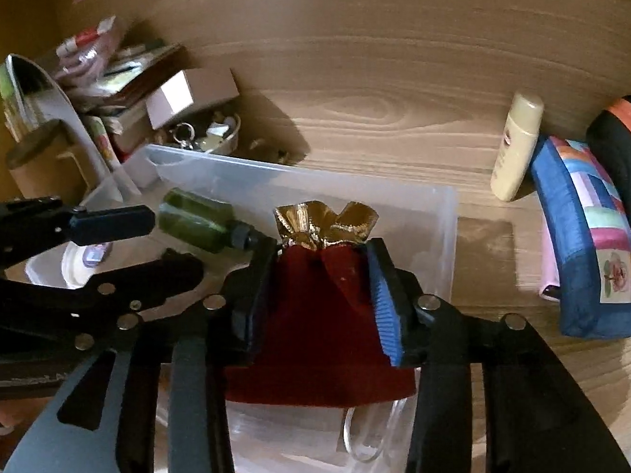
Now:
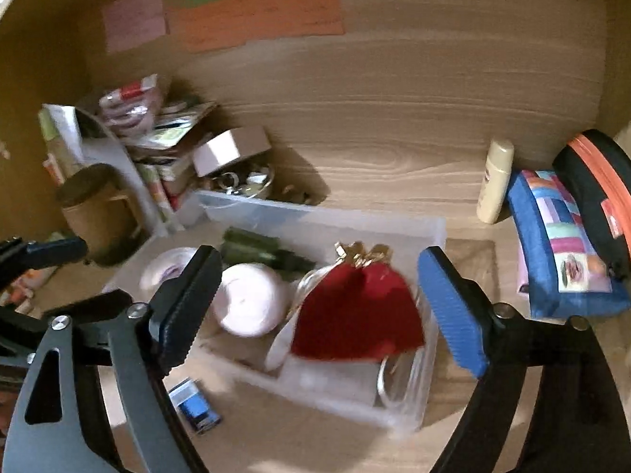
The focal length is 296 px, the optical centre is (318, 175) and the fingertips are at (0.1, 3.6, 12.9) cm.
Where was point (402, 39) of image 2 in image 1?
out of view
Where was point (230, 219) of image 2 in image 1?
[179, 179]
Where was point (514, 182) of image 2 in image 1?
[541, 151]
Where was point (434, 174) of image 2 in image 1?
[441, 133]
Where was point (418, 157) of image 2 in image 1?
[421, 111]
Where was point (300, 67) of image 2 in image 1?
out of view
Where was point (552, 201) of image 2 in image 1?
[589, 179]
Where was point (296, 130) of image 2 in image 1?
[271, 74]
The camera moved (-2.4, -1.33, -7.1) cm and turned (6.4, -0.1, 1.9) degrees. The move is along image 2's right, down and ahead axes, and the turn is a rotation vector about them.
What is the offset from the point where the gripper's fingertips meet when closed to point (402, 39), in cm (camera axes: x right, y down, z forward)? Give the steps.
Same point in image 1: out of view, so can't triangulate
Estimated depth: about 27.2 cm
Right of the camera: about 8.7 cm
Down from the camera: about -14.0 cm
From the fingertips = (right, down, depth) - fingertips = (8.7, -14.0, 27.2) - (0.1, 3.6, 12.9) = (8.6, -17.6, 14.3) cm
Between the fingers? no
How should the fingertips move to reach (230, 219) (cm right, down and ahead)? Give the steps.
Same point in image 1: (179, 179)
Lens distortion: too large to triangulate
Estimated depth: about 32.0 cm
Right of the camera: about -9.8 cm
Down from the camera: about 5.0 cm
From the fingertips = (right, down, depth) - fingertips = (-9.8, 5.0, 32.0) - (0.1, 3.6, 12.9) = (-9.9, 1.4, 19.1) cm
Between the fingers? no
